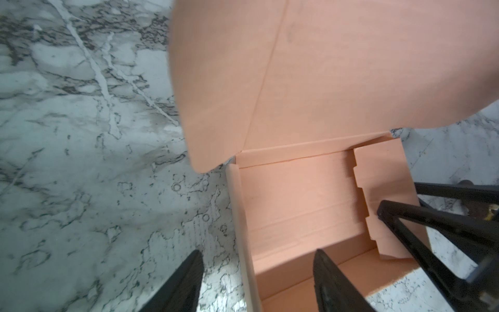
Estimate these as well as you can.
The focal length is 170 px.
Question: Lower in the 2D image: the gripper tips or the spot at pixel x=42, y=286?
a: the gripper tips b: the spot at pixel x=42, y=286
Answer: b

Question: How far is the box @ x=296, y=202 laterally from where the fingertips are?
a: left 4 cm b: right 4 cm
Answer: b

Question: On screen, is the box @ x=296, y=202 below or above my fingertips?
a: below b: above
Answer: b

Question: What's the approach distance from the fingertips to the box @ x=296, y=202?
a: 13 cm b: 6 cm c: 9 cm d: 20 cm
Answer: b

